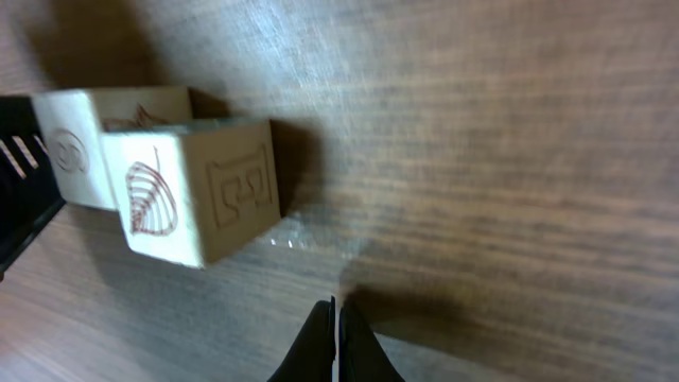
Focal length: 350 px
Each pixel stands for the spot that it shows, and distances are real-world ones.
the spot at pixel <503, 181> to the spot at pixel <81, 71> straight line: 15 cm.
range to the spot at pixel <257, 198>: 9 cm.
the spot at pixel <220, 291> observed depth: 13 cm.
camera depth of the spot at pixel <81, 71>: 13 cm.
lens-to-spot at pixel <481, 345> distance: 8 cm.
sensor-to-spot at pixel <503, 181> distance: 7 cm.
